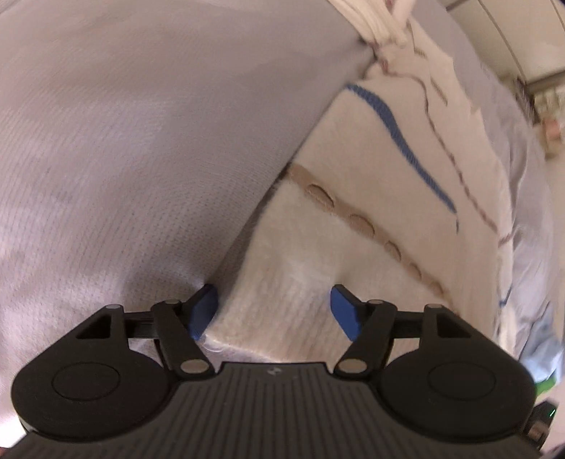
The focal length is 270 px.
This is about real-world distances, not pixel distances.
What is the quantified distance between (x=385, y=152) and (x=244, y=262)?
146 millimetres

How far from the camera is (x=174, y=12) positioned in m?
0.13

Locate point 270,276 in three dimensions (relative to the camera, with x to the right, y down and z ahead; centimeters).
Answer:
(-0.6, 2.5, 14.2)

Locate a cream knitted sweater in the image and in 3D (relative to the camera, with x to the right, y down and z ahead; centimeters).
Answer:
[353,246], at (4.4, 1.1, 16.6)

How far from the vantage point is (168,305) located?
0.308ft

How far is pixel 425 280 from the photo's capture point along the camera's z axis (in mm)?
209

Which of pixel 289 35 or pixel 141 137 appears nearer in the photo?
pixel 141 137

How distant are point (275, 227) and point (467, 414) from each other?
0.408ft

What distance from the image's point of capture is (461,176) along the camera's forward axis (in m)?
0.32

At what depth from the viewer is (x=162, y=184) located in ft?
0.40

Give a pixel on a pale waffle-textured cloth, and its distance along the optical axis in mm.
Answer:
[136,137], 116 mm

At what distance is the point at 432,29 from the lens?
395mm

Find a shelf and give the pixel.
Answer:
(548,109)

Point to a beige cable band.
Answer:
[357, 220]

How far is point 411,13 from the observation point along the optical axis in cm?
34.2

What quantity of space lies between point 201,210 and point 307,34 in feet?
0.61

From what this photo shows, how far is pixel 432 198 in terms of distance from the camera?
238mm

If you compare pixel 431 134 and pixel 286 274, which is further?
pixel 431 134

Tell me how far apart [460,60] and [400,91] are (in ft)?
1.61

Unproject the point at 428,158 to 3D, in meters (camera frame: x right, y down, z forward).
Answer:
(0.156, -0.074, 0.251)

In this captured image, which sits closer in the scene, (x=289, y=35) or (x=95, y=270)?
(x=95, y=270)
